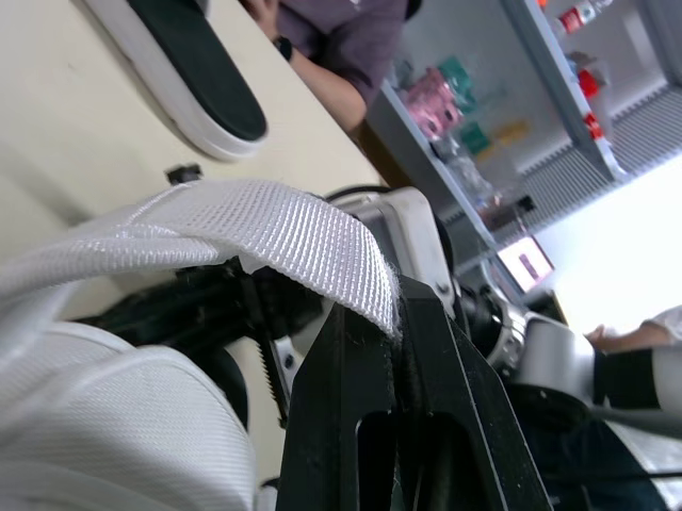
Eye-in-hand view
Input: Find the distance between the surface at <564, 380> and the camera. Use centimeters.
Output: 28.7 centimeters
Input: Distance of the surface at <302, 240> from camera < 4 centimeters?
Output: no
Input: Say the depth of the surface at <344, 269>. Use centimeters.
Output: 7.4 centimeters
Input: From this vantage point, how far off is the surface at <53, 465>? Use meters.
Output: 0.080 meters
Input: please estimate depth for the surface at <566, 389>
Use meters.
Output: 0.284 meters
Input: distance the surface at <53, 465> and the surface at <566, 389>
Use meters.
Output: 0.296 meters
